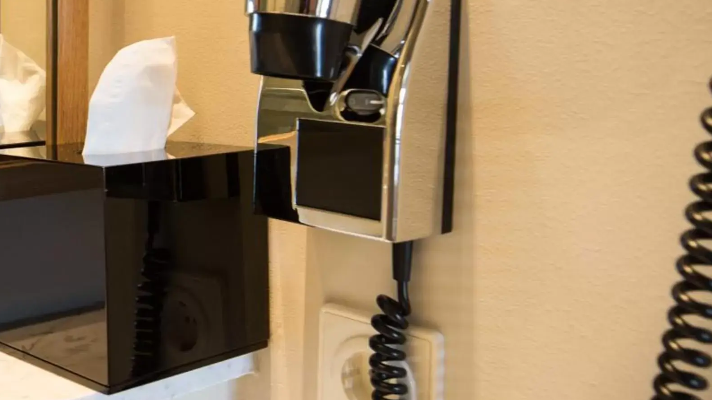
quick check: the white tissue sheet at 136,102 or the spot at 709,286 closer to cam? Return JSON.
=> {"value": "spot at 709,286"}
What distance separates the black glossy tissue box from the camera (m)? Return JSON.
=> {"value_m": 0.596}
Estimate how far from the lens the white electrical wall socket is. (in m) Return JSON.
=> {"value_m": 0.620}
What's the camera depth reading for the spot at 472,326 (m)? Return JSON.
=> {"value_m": 0.571}
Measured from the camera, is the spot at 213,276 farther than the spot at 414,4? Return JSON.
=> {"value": true}
